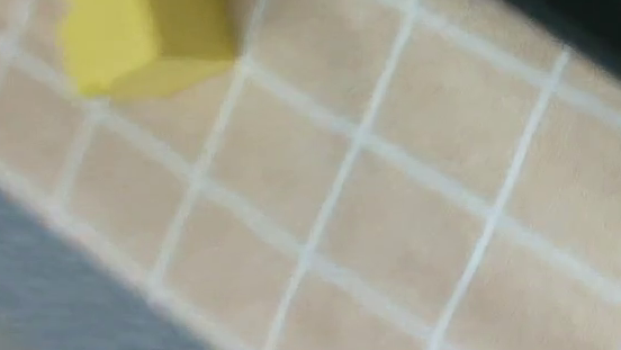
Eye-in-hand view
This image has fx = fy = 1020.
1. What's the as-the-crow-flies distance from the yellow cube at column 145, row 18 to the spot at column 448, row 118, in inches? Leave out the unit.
3.7
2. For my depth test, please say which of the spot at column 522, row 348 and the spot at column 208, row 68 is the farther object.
spot at column 208, row 68
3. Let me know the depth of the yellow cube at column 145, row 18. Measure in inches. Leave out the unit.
12.2
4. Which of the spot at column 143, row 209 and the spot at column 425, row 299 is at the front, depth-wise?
spot at column 425, row 299
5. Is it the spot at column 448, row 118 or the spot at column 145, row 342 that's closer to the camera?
spot at column 448, row 118
